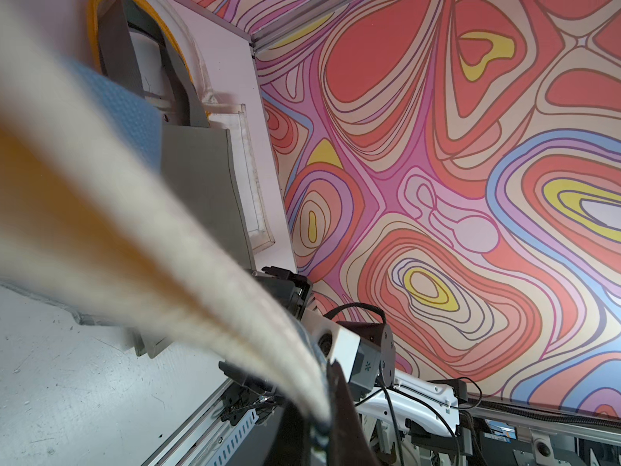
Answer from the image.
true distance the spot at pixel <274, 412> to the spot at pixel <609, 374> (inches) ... 29.7
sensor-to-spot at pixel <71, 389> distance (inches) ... 13.2
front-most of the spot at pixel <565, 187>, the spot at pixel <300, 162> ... spot at pixel <565, 187>
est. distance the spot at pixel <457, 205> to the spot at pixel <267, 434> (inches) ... 26.9
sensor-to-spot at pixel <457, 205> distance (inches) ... 24.3
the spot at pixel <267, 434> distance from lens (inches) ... 24.7
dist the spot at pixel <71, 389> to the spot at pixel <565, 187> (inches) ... 34.8
